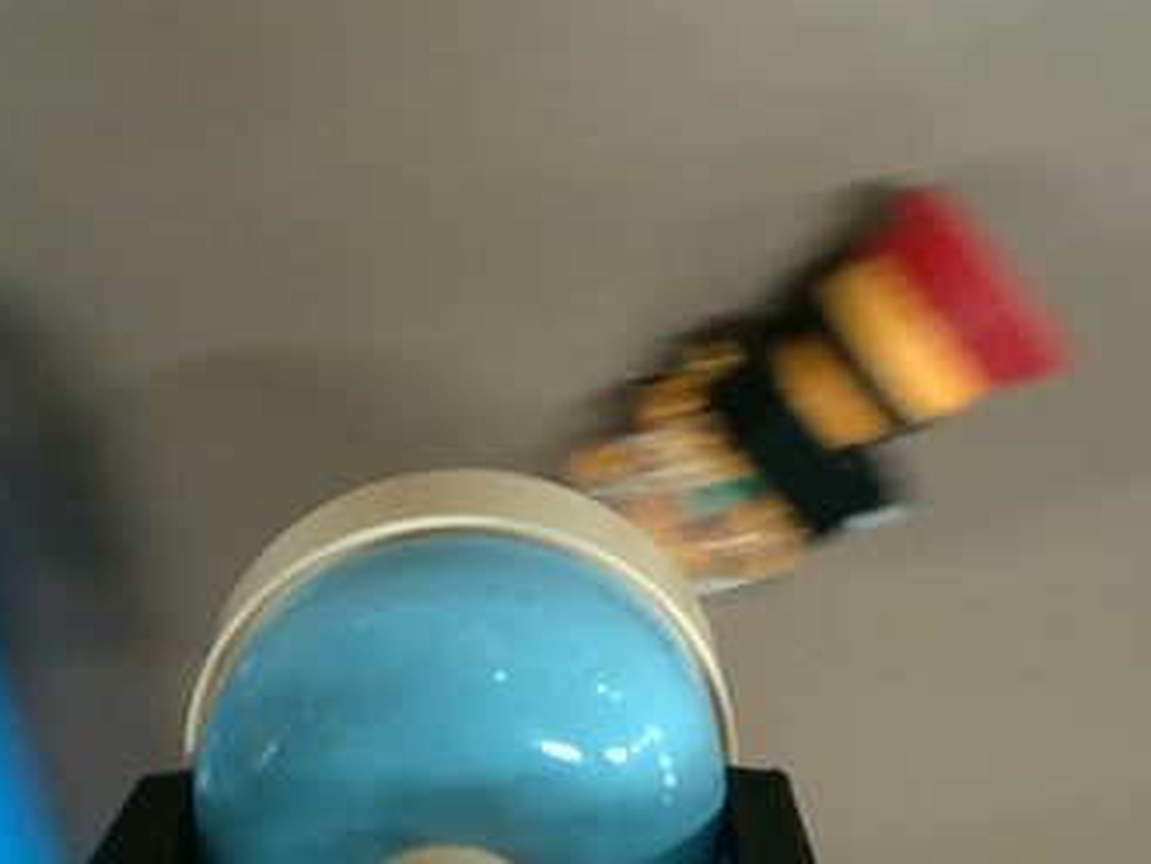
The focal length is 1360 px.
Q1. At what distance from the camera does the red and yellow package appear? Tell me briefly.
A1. In this image, the depth of the red and yellow package is roughly 22.1 centimetres.

